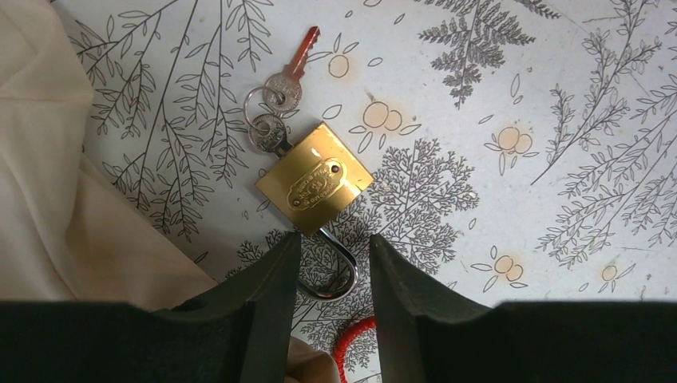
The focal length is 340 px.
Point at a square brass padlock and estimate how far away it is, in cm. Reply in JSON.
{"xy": [318, 177], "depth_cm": 13.4}
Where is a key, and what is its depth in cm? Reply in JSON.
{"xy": [285, 80], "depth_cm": 13.3}
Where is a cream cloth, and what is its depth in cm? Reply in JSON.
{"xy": [85, 251], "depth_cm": 10.7}
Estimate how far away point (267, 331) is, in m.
0.079
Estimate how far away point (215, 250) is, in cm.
14.8
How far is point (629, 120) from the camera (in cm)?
15.2
